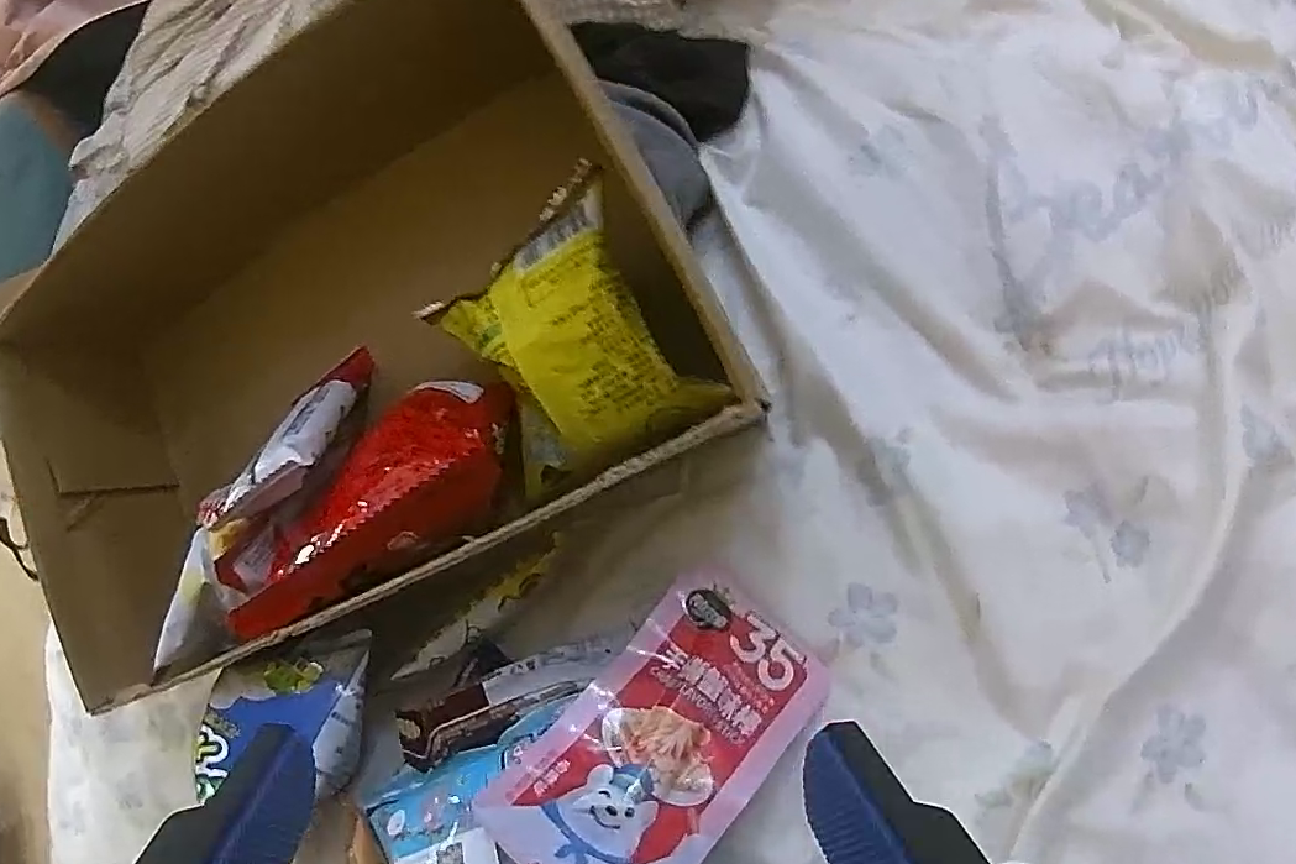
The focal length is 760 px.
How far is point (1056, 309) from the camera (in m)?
0.21
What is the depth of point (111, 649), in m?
0.29
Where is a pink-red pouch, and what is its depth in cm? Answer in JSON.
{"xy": [660, 763], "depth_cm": 21.0}
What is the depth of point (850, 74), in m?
0.28
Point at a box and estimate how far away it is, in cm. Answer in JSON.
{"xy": [117, 402], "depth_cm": 34.0}
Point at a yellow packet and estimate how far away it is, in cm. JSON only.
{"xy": [573, 328], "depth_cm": 23.2}
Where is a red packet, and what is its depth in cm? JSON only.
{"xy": [403, 488], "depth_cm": 21.8}
